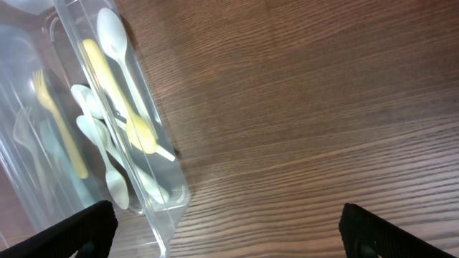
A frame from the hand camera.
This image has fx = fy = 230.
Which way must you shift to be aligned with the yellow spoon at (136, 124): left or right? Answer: left
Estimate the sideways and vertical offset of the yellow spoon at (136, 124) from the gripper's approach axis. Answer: left: 0.113 m, down: 0.043 m
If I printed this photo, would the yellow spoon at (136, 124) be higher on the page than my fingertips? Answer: yes
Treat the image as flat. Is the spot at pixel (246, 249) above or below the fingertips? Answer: below
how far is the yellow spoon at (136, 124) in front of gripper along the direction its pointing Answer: around 0.189 m
